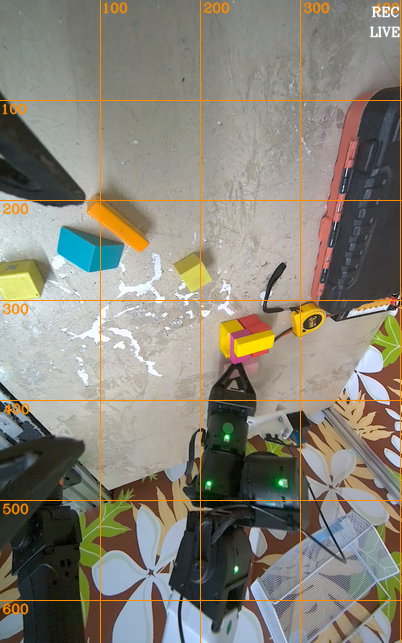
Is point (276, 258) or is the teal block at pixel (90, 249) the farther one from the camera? point (276, 258)
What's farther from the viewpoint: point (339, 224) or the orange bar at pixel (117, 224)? point (339, 224)
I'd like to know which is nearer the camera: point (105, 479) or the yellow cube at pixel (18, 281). the yellow cube at pixel (18, 281)
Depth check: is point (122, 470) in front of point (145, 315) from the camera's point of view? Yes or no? no
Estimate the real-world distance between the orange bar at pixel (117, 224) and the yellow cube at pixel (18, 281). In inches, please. about 4.1 inches
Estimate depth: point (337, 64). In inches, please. about 8.8 inches
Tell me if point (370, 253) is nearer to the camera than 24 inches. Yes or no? yes
